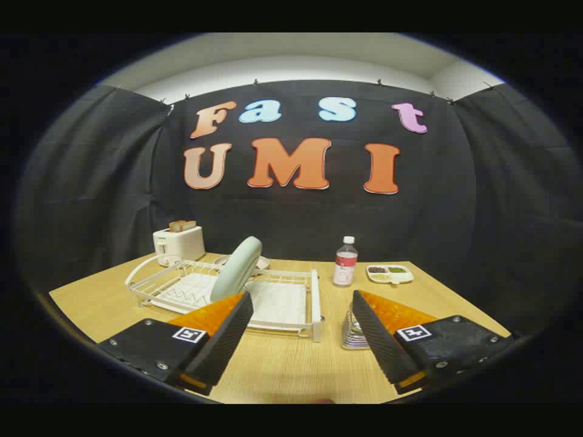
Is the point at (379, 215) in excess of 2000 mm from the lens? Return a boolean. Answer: false
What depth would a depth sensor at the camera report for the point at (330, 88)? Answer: Close to 756 mm.
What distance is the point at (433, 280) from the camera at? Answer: Somewhere near 517 mm.
